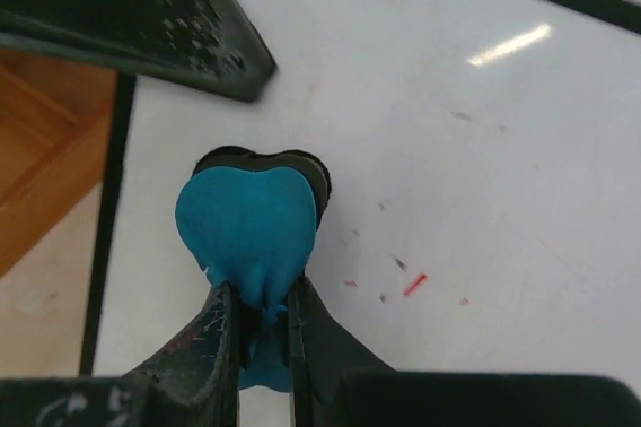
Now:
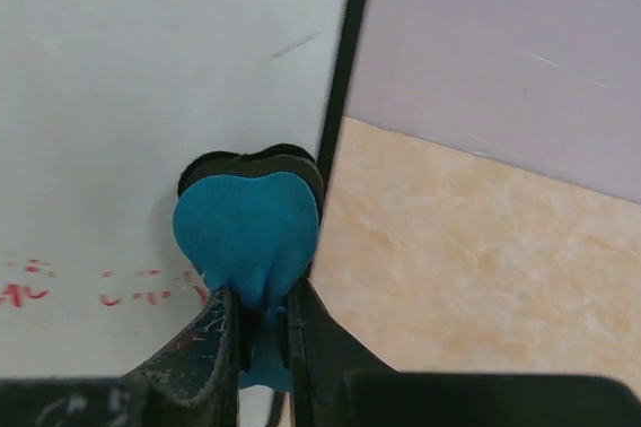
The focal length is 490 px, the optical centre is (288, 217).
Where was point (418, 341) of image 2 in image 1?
out of view
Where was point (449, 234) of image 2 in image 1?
out of view
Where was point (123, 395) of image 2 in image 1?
on the gripper
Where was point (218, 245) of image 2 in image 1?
moved
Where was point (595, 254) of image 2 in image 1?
out of view
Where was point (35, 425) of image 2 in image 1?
on the gripper
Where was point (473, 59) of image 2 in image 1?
out of view
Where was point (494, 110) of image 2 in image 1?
out of view
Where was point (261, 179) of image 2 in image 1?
moved
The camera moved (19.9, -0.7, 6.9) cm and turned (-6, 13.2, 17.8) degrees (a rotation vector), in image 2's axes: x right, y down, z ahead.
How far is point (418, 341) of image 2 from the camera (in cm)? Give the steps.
Same point in image 1: out of view, so can't triangulate
Estimated depth ≈ 27.6 cm
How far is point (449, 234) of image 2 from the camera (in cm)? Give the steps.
Same point in image 1: out of view, so can't triangulate
Estimated depth ≈ 31.1 cm
